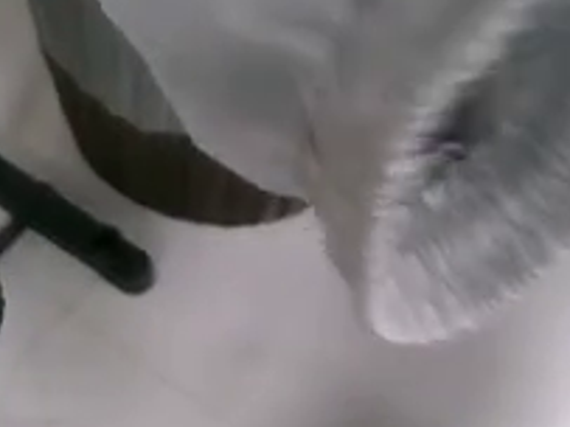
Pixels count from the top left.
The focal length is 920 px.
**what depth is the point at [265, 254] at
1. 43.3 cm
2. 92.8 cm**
2. 92.8 cm

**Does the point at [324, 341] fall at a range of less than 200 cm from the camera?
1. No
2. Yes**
2. Yes

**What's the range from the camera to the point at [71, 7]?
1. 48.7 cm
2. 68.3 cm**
2. 68.3 cm

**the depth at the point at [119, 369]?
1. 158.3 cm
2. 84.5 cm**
2. 84.5 cm

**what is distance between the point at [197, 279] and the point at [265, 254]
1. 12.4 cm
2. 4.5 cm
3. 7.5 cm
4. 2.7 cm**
3. 7.5 cm

